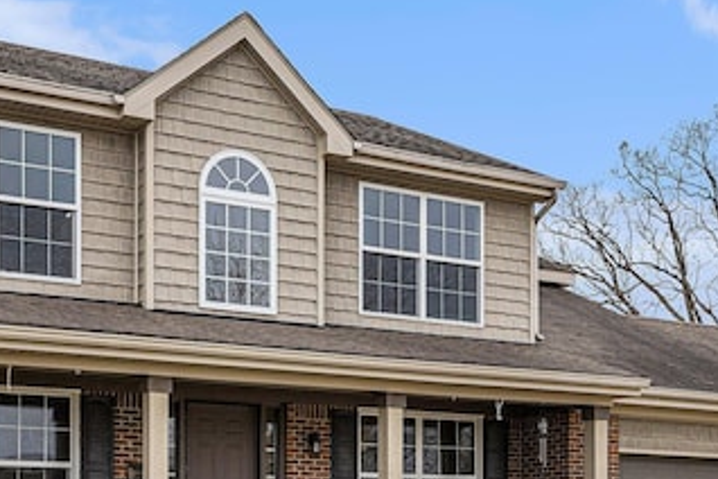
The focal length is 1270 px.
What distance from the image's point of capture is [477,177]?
14.8 m

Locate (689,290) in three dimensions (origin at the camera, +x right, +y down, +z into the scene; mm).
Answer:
(9249, 1442, 36065)

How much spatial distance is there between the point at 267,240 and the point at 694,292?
2504 centimetres

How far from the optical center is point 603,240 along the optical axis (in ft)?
120

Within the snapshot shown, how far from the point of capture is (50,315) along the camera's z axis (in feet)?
36.3

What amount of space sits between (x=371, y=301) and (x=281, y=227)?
151 centimetres

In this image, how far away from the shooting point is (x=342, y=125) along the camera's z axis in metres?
13.8

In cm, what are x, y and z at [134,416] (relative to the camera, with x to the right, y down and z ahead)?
(-224, 176, 1250)

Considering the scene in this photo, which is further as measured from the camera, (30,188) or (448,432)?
(448,432)

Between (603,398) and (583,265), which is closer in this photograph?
(603,398)

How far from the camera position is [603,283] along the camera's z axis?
3634 centimetres

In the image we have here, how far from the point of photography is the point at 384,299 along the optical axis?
14.3 metres

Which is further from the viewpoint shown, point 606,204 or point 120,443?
point 606,204

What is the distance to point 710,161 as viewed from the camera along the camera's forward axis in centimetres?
3628

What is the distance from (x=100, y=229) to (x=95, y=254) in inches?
10.0

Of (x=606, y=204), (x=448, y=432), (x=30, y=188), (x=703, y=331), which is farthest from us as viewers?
(x=606, y=204)

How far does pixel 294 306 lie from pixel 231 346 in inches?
83.3

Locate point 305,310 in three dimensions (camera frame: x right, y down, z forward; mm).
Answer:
(-562, 753, 13422)

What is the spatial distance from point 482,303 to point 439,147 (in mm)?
2033

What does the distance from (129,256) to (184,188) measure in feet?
2.87

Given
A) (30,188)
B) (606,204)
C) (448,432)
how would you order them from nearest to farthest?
(30,188) < (448,432) < (606,204)

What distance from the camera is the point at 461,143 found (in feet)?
56.9

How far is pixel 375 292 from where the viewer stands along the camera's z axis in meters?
14.3
